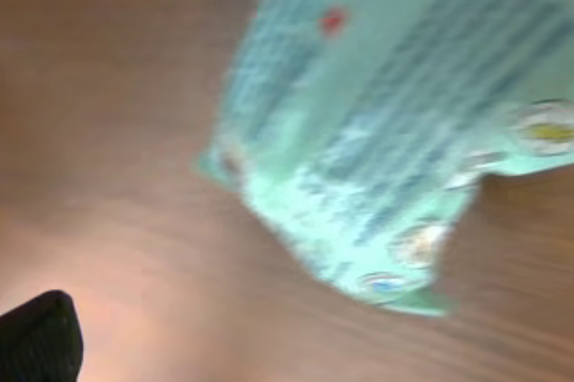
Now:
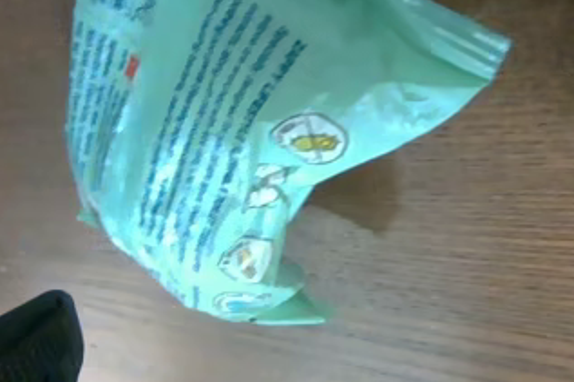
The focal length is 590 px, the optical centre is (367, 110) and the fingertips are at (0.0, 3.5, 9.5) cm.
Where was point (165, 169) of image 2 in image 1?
[357, 134]
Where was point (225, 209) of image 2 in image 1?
[421, 187]
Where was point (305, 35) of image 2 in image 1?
out of view
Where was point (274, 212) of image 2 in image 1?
[464, 198]
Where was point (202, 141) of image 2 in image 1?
[418, 112]
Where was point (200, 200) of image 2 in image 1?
[391, 173]
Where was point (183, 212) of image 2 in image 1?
[365, 183]
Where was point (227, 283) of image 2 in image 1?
[387, 264]
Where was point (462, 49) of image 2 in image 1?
out of view
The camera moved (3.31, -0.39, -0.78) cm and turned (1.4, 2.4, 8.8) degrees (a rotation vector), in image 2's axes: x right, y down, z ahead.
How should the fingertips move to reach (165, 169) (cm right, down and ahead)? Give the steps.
Match in image 1: (357, 134)
Lens distortion: small
Without the rotation = (357, 134) rotated by (-1.4, -2.4, -8.8) degrees = (337, 152)
Shift in x = 337 - 165 = 172 px
Pixels from centre = 337 - 367 = -30 px
Depth = (focal length · move right - pixels from centre · move ahead) / shift = (590 · 3.31 - (-30) · (-0.78)) / 172 = (1952.9 - 23.4) / 172 = 1929.5 / 172 = 11.2 cm
Right of the camera = (x - centre x) · depth / focal length = (165 - 367) · 11.2 / 590 = -3.8 cm
Down from the camera = (y - centre y) · depth / focal length = (169 - 110) · 11.2 / 590 = 1.1 cm
Offset = (right, down, depth) - fingertips = (-3.8, 1.1, 11.2) - (0.0, 3.5, 9.5) = (-3.8, -2.4, 1.7) cm
Between the fingers? no
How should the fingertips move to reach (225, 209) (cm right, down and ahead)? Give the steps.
Match in image 1: (421, 187)
Lens distortion: small
Without the rotation = (421, 187) rotated by (-1.4, -2.4, -8.8) degrees = (409, 194)
Shift in x = 409 - 225 = 184 px
Pixels from centre = 409 - 367 = 42 px
Depth = (focal length · move right - pixels from centre · move ahead) / shift = (590 · 3.31 - 42 · (-0.78)) / 184 = (1952.9 - (-32.76)) / 184 = 1985.66 / 184 = 10.8 cm
Right of the camera = (x - centre x) · depth / focal length = (225 - 367) · 10.8 / 590 = -2.6 cm
Down from the camera = (y - centre y) · depth / focal length = (209 - 110) · 10.8 / 590 = 1.8 cm
Offset = (right, down, depth) - fingertips = (-2.6, 1.8, 10.8) - (0.0, 3.5, 9.5) = (-2.6, -1.7, 1.3) cm
Between the fingers? no
